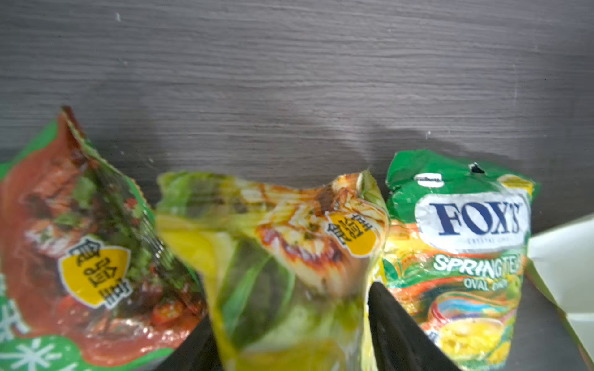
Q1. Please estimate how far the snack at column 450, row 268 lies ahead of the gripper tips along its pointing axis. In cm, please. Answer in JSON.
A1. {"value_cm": 2.9}

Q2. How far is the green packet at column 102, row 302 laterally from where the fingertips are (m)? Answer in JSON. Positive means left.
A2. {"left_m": 0.093}

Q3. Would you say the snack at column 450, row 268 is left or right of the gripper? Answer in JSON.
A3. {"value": "right"}

